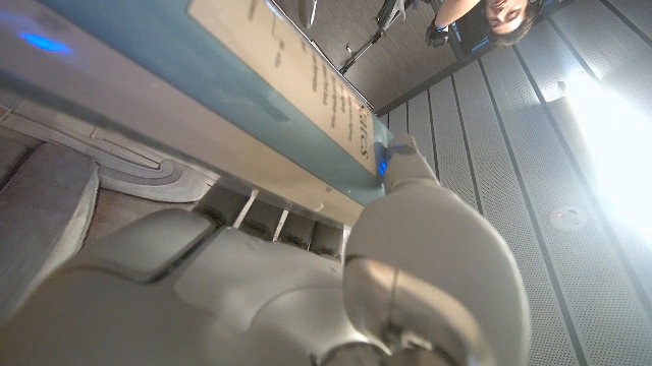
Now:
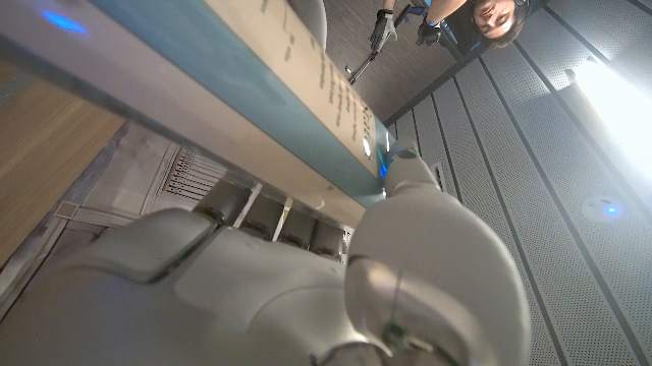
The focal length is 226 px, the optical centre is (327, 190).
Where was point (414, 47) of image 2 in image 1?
[418, 37]
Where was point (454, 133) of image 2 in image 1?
[444, 131]
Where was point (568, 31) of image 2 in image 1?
[566, 44]
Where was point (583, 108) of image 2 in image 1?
[567, 122]
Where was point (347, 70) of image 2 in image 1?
[348, 49]
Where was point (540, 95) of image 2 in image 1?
[530, 104]
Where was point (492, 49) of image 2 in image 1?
[494, 50]
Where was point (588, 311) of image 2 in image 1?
[540, 312]
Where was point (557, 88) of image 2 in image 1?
[547, 100]
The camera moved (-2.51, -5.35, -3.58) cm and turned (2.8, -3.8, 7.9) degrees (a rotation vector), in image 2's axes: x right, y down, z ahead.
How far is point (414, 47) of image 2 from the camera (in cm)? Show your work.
In image 1: (418, 37)
Lens distortion: small, but non-square pixels can throw off triangulation
Estimated depth ≈ 180.3 cm
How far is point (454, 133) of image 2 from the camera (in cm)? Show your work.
In image 1: (444, 131)
Lens distortion: small
Corrected for the turn = (444, 131) rotated by (-2.8, 3.8, -7.9) degrees = (453, 124)
Disparity in y = 124 - 133 = -9 px, too small to triangulate
Estimated depth ≈ 155.1 cm
